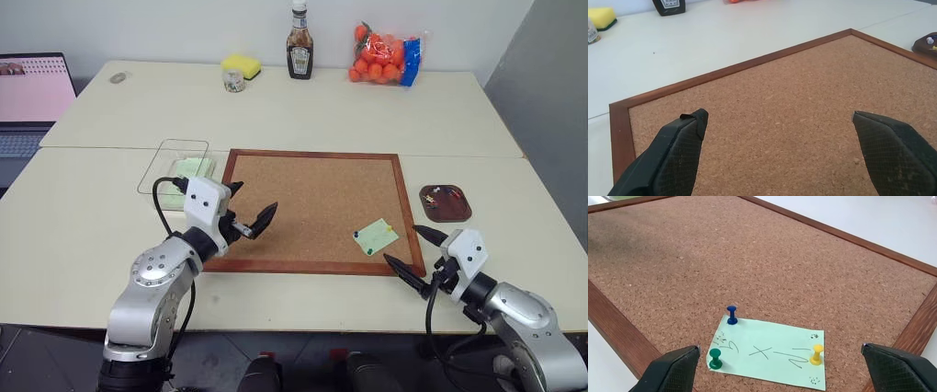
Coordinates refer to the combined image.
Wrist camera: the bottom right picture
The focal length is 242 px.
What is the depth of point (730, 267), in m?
0.23
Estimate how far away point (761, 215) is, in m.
0.33
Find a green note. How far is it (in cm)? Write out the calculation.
Position in the image: (769, 352)
Edges: (711, 342), (824, 361)
Size in the image = √((824 − 711)² + (361 − 342)²) = 115 px
Real size ≈ 7.6 cm
Depth = focal length × real size ÷ size in the image = 242 × 7.6 ÷ 115 = 16.0 cm
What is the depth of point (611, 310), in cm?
17.5
